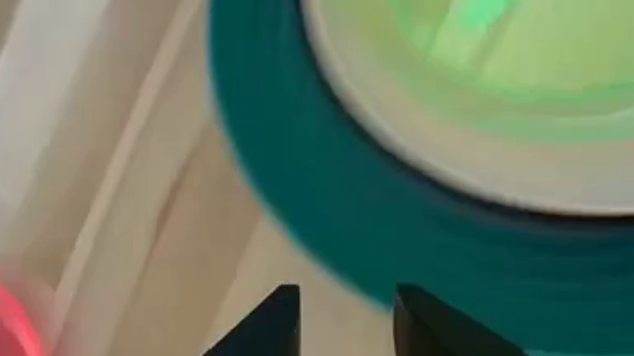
In this photo, of the spot at 353,115 and the spot at 133,192, the one closer to the camera is the spot at 353,115.
The distance from the camera to the spot at 278,172 is 7.7in.
A straight line from the spot at 133,192 to the spot at 34,333 would be 3.6in long.
From where the picture was taken, the spot at 34,333 is about 10.4in away.
Out of the spot at 528,203 and the spot at 82,35, closest to the camera is the spot at 528,203.
In this image, the depth of the spot at 451,67 is roughly 7.3in.
In the real scene, the spot at 528,203 and the spot at 278,172 are separated by 3.3in, point to point.
